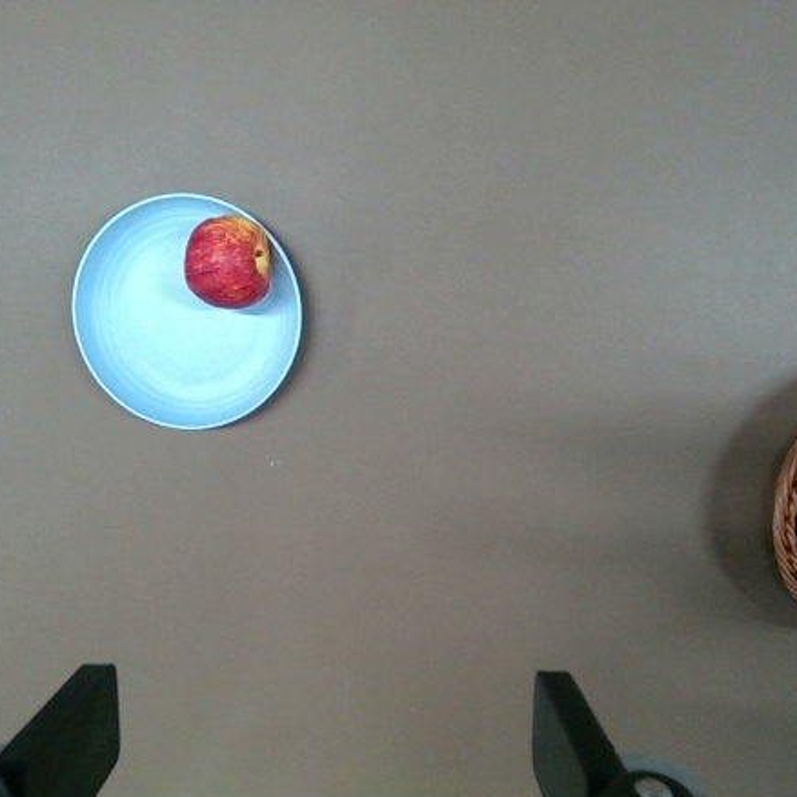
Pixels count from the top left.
camera range to the blue plate at (x=181, y=363) (millimeters)	632
camera range to the apple at (x=226, y=255) (millimeters)	544
the apple at (x=226, y=255) aperture needed (millimeters)	67
